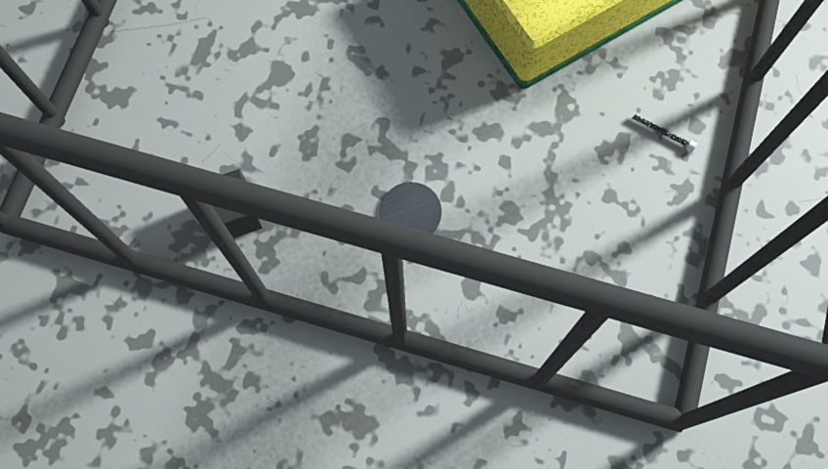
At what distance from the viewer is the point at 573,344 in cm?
24.8

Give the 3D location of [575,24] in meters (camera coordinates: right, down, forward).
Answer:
(0.060, -0.078, 0.337)

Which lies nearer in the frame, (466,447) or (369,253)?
(466,447)

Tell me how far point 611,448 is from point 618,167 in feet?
0.35

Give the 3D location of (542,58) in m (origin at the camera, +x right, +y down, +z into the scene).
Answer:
(0.049, -0.067, 0.346)

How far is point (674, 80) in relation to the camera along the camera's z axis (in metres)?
0.37

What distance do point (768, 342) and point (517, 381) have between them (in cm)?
13.3

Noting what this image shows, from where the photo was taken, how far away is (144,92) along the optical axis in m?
0.37

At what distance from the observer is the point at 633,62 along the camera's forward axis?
1.216ft

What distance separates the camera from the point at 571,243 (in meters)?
0.35

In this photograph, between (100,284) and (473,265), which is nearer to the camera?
(473,265)

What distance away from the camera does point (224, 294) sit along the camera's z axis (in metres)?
0.33

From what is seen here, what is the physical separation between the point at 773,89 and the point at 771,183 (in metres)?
0.04

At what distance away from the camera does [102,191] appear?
35.5 centimetres

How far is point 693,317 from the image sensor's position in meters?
0.20

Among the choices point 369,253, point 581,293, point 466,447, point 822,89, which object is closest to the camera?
point 581,293

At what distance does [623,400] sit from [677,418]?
2.0 cm

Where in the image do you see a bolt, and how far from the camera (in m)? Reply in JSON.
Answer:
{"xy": [662, 131], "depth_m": 0.358}
